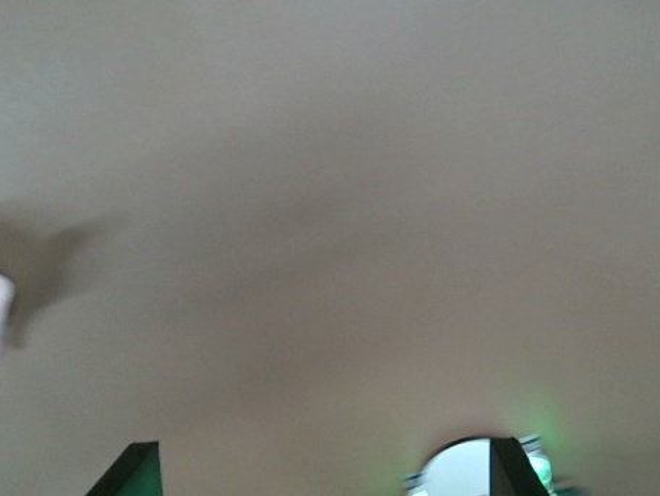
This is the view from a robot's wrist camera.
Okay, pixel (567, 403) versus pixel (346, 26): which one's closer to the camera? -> pixel (346, 26)
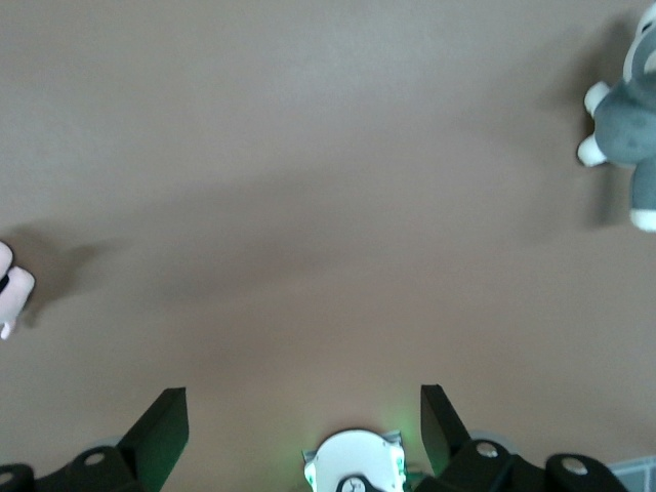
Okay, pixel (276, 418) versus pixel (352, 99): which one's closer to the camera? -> pixel (352, 99)
